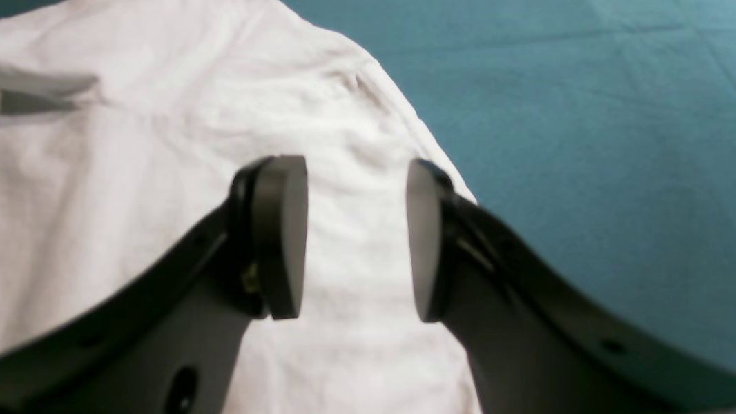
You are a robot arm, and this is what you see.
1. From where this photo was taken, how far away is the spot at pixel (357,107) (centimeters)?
Around 24.8 centimeters
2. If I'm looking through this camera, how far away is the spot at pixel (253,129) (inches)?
Around 9.5 inches
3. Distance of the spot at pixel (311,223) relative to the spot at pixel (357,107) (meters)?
Around 0.086 meters
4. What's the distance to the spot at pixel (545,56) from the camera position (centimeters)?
Around 27.4 centimeters
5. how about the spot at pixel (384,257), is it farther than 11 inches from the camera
No
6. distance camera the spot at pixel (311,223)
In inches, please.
Around 8.4 inches
